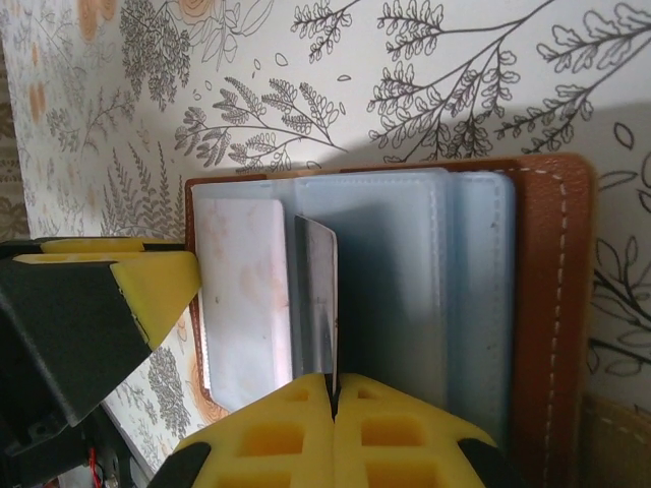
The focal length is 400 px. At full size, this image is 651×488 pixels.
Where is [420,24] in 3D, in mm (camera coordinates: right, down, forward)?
(21, -51, 92)

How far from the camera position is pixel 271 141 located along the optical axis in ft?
0.45

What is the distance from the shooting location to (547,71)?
0.246 ft

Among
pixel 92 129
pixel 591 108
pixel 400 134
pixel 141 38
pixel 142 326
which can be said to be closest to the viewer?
pixel 591 108

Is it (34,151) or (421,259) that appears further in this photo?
(34,151)

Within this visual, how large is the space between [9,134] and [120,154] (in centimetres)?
46.5

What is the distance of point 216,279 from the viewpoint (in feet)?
0.49

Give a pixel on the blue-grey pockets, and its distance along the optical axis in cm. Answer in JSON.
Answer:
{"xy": [406, 285], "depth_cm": 8.2}

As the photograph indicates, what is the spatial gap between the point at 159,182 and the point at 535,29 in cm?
18.7

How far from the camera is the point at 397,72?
98 mm

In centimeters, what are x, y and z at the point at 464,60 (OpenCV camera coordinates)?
(3.0, -4.0, 8.6)

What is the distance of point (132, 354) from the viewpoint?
0.14 meters

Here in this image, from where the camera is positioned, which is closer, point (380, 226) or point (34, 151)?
point (380, 226)

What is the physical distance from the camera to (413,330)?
0.08 m

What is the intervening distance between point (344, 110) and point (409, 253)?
0.171ft

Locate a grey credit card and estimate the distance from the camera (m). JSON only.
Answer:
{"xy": [317, 295], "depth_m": 0.102}

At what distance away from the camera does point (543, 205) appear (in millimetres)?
71

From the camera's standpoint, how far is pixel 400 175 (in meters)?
0.08

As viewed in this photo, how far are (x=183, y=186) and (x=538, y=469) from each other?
0.17m
